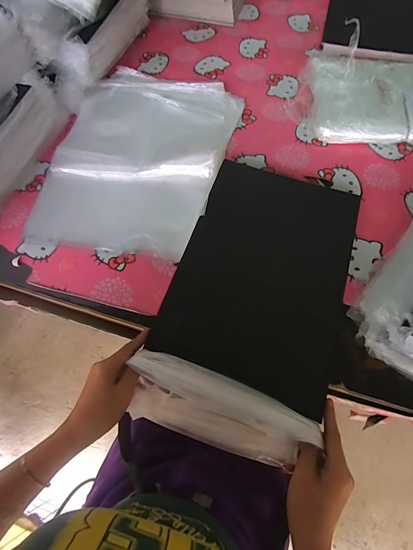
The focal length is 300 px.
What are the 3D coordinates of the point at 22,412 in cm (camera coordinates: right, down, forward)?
(-76.8, 57.5, 124.5)

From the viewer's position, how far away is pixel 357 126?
580 millimetres

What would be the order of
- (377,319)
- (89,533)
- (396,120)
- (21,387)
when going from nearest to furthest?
(89,533), (377,319), (396,120), (21,387)

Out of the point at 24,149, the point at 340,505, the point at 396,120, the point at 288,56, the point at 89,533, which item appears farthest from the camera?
the point at 288,56

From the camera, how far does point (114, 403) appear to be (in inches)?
14.00

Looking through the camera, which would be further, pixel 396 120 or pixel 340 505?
pixel 396 120

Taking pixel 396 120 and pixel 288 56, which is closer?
pixel 396 120

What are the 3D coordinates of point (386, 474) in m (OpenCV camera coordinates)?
(0.672, 0.747, 1.115)

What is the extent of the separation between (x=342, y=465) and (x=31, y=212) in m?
0.617

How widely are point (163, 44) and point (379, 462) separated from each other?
1.549m

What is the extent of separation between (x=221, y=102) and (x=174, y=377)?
581 millimetres

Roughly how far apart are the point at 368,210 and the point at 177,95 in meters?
0.468

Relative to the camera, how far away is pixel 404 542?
1.063 m

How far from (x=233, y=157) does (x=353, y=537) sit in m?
1.358

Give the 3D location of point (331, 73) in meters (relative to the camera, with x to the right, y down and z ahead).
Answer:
(0.270, -0.435, 0.642)

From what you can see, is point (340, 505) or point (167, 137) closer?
point (340, 505)

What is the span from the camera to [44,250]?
53.0cm

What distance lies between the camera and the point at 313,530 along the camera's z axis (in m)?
0.310

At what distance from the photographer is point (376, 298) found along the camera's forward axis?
0.437 metres

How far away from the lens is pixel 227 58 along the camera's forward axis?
0.743m

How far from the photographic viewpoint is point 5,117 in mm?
474

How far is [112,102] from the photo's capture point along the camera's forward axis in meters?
0.663

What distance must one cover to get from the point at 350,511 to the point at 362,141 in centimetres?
126.1
